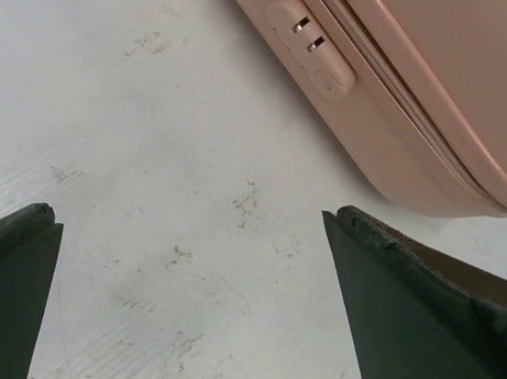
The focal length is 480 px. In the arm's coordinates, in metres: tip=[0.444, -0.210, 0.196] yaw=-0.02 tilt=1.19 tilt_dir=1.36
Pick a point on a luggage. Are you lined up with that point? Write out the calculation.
Luggage: pixel (463, 11)
Spot straight below the gripper: (81, 250)
Error right in the image ≈ 0.158 m
Error up in the image ≈ 0.121 m
Image right, in the arm's axes = (cos(yaw), sin(yaw)) = (cos(-0.02), sin(-0.02)) = (1.000, -0.020)
Image up, in the arm's axes = (-sin(yaw), cos(yaw)) = (0.020, 1.000)
Move = error right × image right + error up × image up = 0.158 × (1.000, -0.020) + 0.121 × (0.020, 1.000) = (0.160, 0.118) m
Goal = tip + move = (0.444, -0.210) + (0.160, 0.118) = (0.604, -0.092) m
Distance to move = √(0.160² + 0.118²) = 0.199 m
Lined up (within 0.02 m)? 0.199 ≥ 0.02, so no
